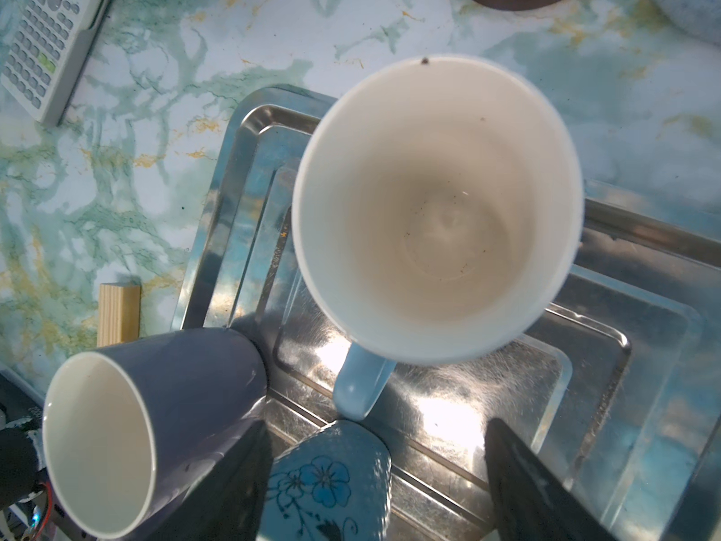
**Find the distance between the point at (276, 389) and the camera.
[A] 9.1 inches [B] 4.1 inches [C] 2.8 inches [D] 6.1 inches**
A

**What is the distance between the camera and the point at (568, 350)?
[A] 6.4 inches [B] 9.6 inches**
A

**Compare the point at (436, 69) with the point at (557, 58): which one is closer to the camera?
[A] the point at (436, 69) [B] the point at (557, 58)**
A

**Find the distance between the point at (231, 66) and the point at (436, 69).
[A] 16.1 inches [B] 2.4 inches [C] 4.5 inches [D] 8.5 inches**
D

